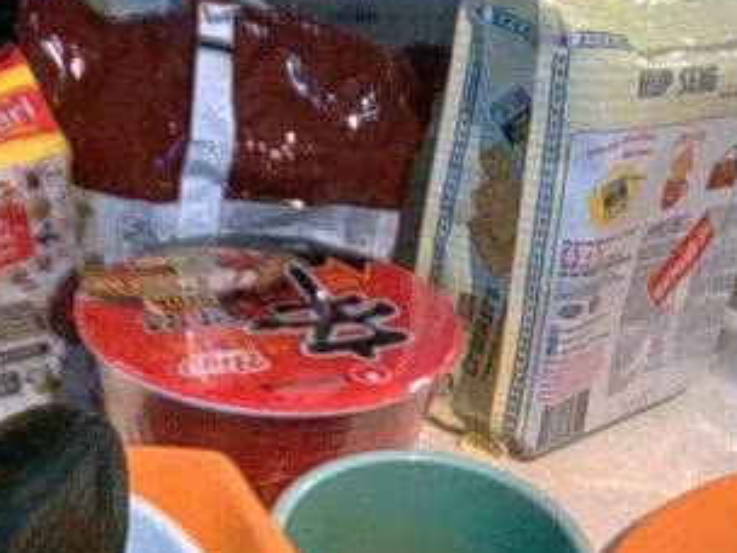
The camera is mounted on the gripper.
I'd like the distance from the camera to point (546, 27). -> approx. 352 millimeters
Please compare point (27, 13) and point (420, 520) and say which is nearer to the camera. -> point (420, 520)
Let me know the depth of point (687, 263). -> approx. 429 millimeters
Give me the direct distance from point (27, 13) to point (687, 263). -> approx. 295 millimeters
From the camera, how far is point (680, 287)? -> approx. 433 millimeters
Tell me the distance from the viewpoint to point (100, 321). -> approx. 326 millimeters
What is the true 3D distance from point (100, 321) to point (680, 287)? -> approx. 251 millimeters
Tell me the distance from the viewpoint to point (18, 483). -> approx. 77 millimeters
